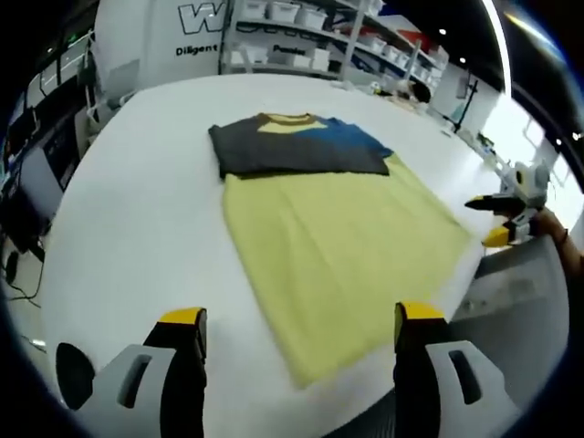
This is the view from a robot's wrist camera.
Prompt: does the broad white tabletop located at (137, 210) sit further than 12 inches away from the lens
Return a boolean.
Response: false

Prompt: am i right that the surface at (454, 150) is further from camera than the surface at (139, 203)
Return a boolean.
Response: true

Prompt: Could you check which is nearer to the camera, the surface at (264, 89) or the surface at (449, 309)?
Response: the surface at (449, 309)

